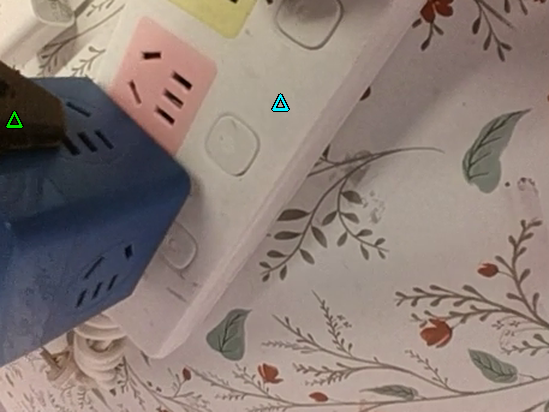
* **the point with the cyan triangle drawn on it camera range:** 0.102 m.
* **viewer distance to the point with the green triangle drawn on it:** 0.073 m.
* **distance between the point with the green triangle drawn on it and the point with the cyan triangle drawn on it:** 0.064 m.
